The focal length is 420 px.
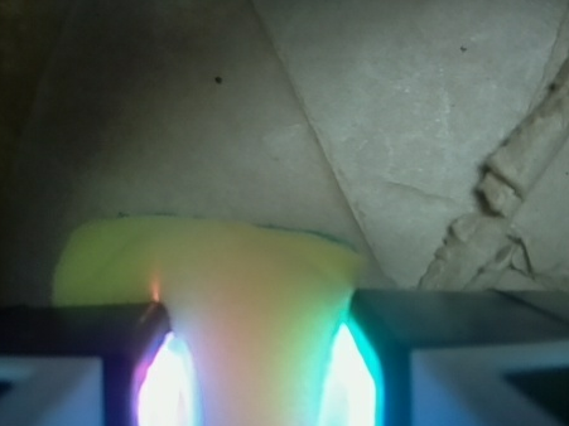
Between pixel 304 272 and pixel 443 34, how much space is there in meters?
0.046

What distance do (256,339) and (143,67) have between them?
5.1 centimetres

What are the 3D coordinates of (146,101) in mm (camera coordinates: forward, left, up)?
(70, 24, 19)

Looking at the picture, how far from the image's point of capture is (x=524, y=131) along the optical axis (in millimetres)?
69

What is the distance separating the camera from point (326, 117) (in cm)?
6.9

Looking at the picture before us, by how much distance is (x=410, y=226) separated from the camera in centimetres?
6.9

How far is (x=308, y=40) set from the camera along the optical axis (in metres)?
0.068

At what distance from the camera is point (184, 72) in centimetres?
6.9

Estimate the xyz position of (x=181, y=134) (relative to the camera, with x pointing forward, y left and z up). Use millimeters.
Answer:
(70, 18, 14)

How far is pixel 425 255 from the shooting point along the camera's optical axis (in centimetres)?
6.9

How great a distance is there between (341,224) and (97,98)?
0.157ft

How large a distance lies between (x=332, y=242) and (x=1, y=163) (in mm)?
62

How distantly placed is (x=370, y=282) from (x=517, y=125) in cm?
3.5

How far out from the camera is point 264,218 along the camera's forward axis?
71 mm

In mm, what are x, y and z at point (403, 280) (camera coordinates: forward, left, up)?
(70, -19, -11)

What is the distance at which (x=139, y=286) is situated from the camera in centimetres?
7.1

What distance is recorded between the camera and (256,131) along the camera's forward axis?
70mm
